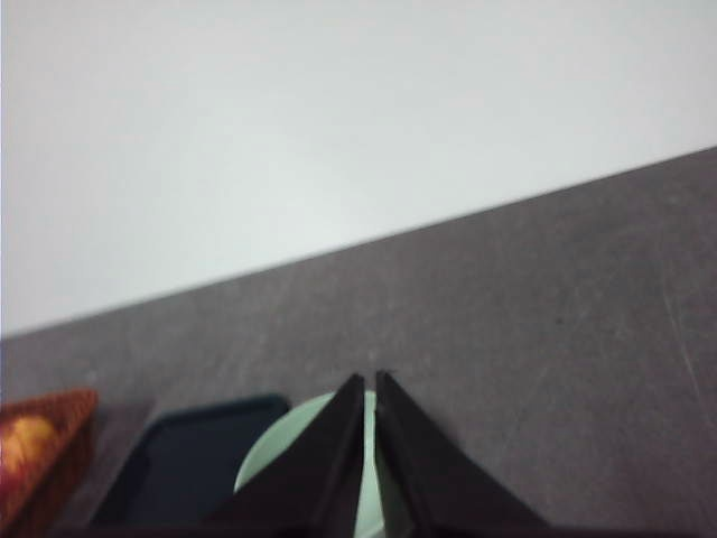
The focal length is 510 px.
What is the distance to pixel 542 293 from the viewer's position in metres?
0.53

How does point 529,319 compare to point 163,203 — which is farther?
point 163,203

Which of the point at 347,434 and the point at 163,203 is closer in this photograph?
the point at 347,434

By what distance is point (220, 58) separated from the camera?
0.68 metres

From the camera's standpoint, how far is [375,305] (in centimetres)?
61.2

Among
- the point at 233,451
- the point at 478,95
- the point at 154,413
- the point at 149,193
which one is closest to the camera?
the point at 233,451

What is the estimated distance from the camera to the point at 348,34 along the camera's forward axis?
0.65 meters

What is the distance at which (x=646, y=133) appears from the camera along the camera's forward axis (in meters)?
0.67

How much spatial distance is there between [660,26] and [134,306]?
85.6 cm

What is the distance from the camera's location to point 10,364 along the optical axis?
804 mm

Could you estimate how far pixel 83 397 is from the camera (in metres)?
0.52

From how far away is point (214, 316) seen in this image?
72.2 cm

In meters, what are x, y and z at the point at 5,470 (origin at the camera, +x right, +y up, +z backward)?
(-0.329, -0.183, -0.457)

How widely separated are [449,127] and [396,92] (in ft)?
0.28

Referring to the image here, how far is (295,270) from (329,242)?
0.07 m

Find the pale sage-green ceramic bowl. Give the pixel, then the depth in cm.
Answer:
(270, 445), 39.3 cm

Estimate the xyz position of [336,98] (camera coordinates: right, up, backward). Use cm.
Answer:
(-4.3, 22.9, -68.6)

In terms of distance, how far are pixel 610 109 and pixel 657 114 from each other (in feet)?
0.20
